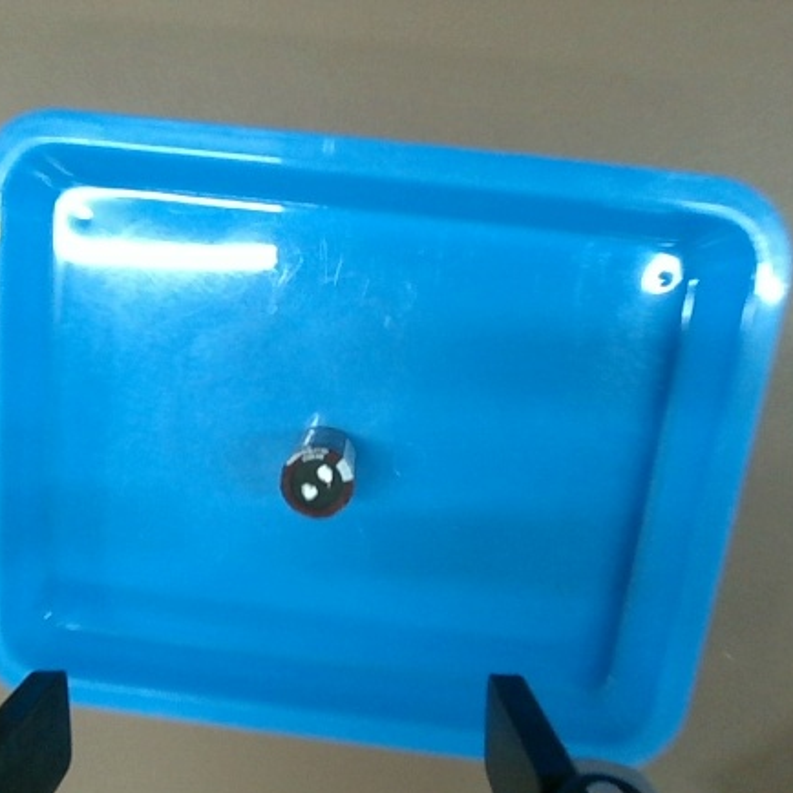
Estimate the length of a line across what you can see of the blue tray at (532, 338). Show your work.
Physical size ≈ 26.2 cm
Opposite edges: (327, 735), (389, 143)
Size in the image = sqrt((389 - 327)^2 + (735 - 143)^2) = 595 px
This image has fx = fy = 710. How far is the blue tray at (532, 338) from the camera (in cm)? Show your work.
Distance = focal length * physical size / size in the image = 710 * 26.2 / 595 = 31.3 cm
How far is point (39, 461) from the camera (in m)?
0.34
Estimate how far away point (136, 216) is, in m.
0.31
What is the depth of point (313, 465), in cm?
28.7
